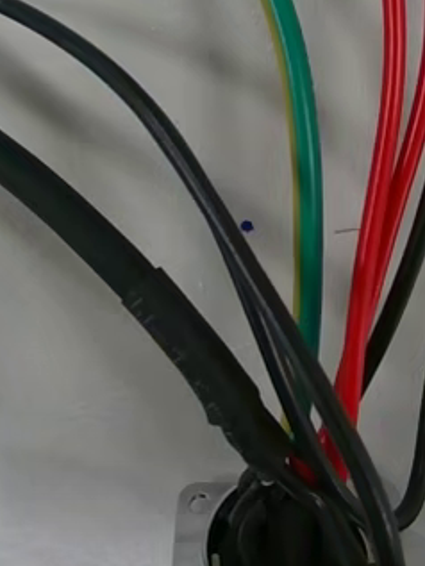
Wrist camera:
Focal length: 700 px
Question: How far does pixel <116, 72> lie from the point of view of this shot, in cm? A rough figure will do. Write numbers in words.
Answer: nine centimetres

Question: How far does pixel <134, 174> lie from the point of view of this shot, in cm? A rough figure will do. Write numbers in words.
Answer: ten centimetres

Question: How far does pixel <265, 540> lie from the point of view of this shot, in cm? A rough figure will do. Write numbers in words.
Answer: nine centimetres

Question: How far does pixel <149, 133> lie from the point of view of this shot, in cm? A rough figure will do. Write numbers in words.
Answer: nine centimetres

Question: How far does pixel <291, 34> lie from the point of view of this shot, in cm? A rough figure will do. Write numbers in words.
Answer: eight centimetres

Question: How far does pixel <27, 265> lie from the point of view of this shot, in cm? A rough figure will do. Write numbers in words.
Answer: ten centimetres

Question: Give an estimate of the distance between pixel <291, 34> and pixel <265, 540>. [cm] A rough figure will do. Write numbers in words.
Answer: six centimetres

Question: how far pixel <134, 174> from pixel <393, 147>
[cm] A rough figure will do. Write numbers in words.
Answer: three centimetres

